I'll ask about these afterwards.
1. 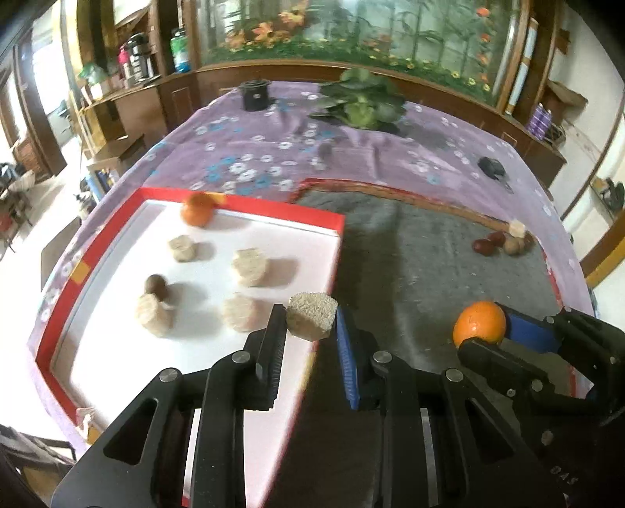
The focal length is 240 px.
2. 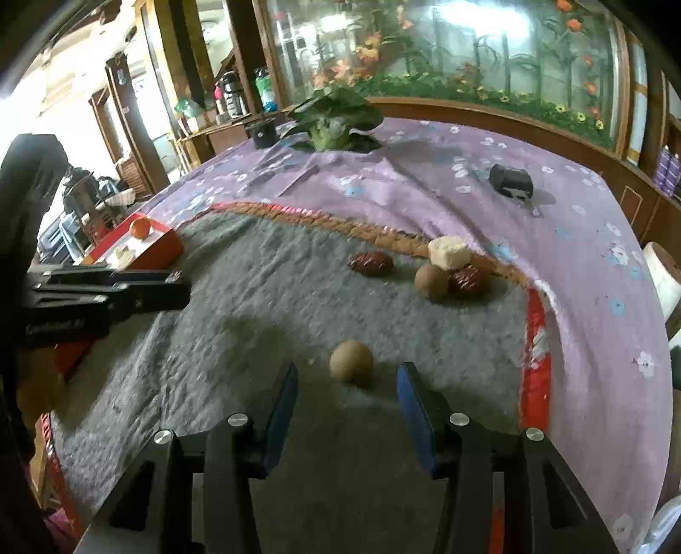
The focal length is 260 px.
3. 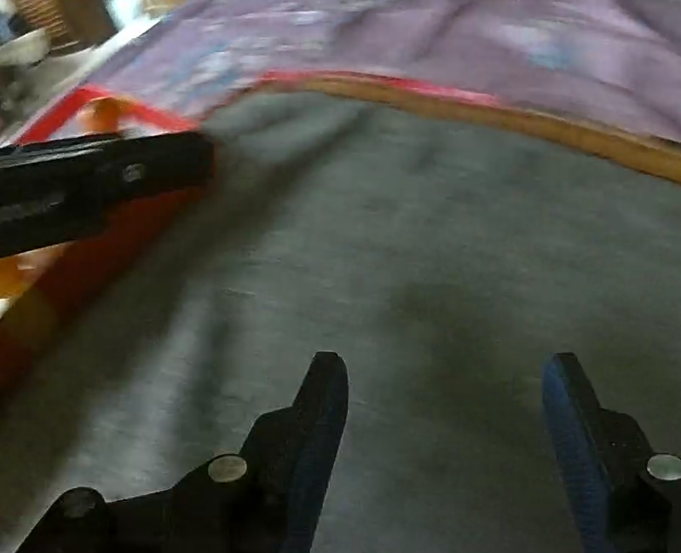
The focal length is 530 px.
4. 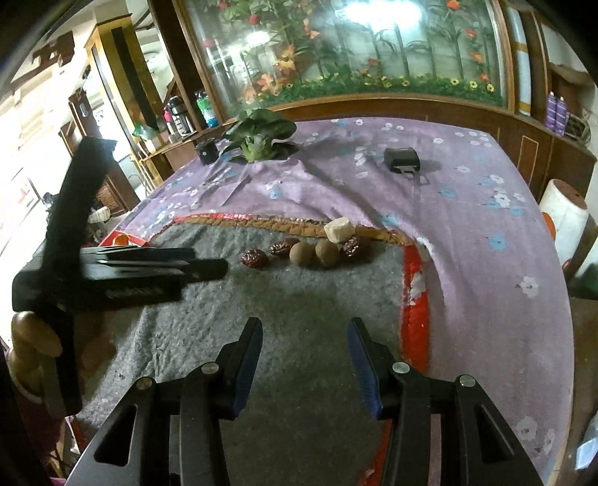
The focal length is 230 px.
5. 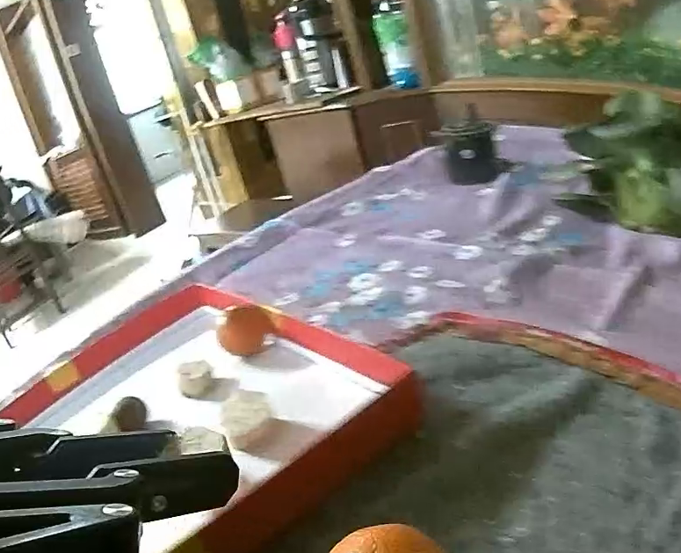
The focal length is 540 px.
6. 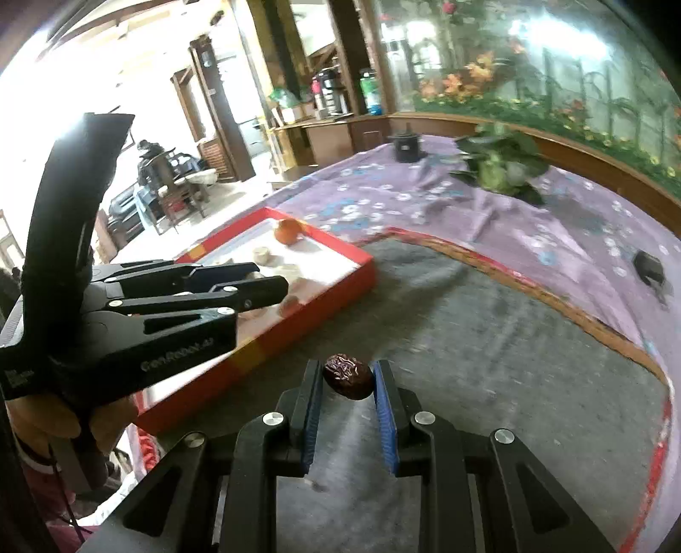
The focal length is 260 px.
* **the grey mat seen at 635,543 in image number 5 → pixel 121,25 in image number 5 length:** 468.7 centimetres
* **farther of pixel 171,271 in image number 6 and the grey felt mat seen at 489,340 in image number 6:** The grey felt mat seen at 489,340 in image number 6
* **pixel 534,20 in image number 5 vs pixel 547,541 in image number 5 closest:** Pixel 547,541 in image number 5
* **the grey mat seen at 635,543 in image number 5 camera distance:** 16.8 centimetres
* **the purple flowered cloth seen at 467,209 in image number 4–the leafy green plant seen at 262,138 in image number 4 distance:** 34.3 centimetres
